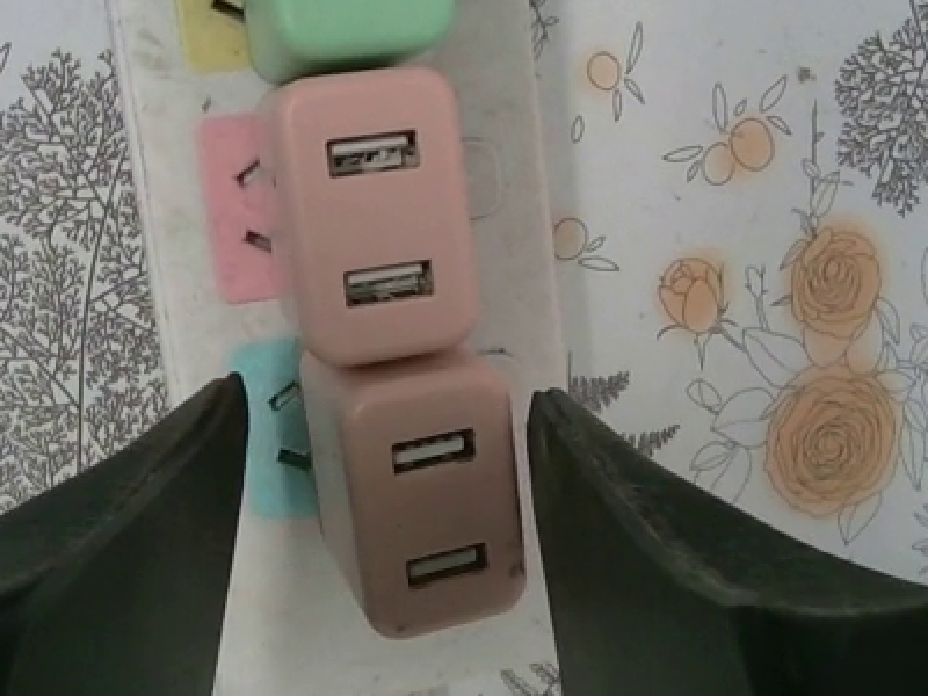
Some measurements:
### From the camera's view, is it untrue that the white power strip located at (149, 84) is not to the left of the brown plug located at (416, 488)?
Yes.

### From the camera's view, which way should the white power strip located at (149, 84) be slid if it is meant to get closer to the pink plug located at (372, 212) sideways: left or right?
Right.

